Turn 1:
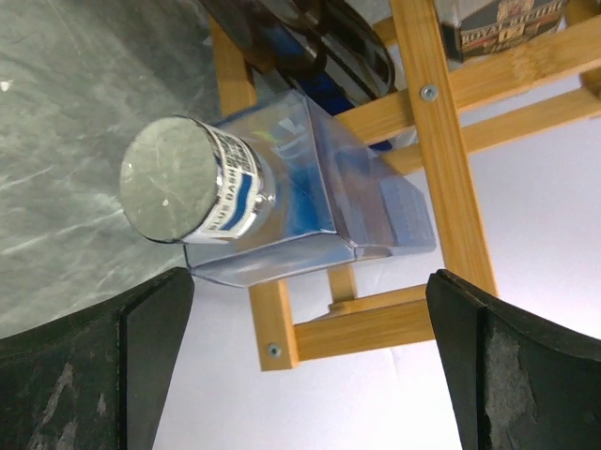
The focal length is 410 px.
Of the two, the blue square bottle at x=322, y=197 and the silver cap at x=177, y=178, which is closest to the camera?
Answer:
The silver cap
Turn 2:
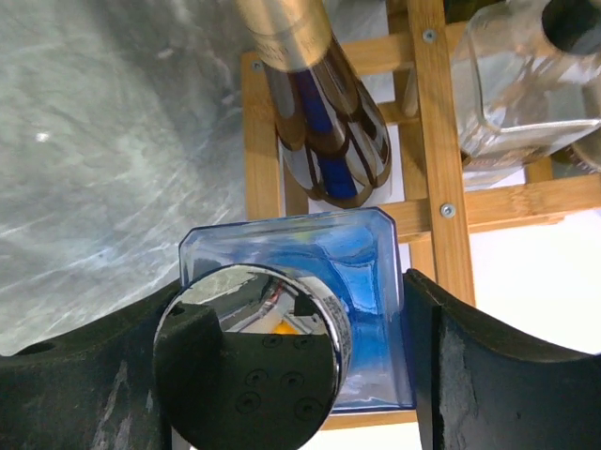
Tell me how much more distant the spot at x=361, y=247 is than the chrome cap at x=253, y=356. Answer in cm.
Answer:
Roughly 2.2 centimeters
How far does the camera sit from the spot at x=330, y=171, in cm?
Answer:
Roughly 25.0 centimeters
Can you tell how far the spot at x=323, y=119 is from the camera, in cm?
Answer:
Roughly 20.0 centimeters
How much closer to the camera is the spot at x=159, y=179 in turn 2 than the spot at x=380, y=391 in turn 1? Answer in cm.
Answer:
13.1 centimeters
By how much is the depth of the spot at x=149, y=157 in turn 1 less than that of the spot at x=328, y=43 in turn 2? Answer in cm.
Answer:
5.2 centimeters
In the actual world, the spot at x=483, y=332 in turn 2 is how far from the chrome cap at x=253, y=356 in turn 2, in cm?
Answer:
Roughly 5.8 centimeters
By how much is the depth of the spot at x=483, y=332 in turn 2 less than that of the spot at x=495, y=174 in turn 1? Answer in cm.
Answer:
39.2 centimeters
